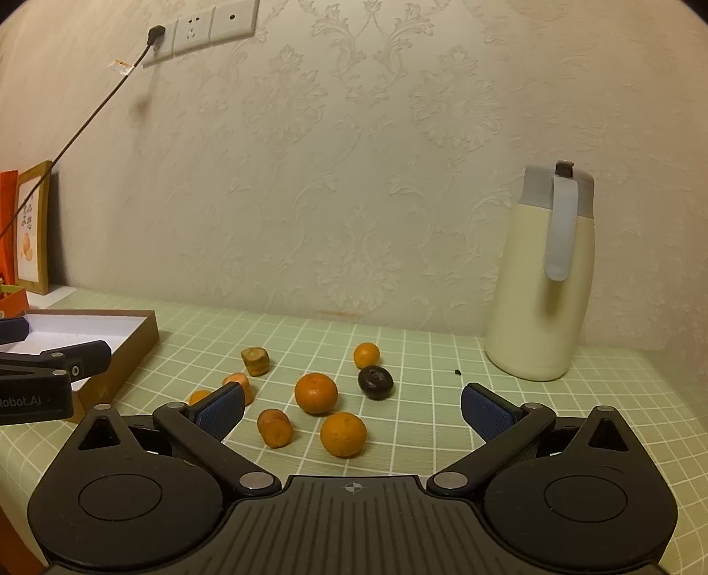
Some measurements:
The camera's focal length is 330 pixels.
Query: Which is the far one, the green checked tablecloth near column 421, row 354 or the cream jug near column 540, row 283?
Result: green checked tablecloth
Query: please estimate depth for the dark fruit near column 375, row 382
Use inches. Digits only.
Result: 13.9
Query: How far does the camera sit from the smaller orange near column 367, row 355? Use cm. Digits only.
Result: 40.3
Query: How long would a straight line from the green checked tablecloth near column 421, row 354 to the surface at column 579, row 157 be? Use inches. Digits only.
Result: 16.1
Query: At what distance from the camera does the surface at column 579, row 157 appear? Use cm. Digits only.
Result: 39.7
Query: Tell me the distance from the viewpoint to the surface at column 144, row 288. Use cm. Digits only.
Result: 61.8
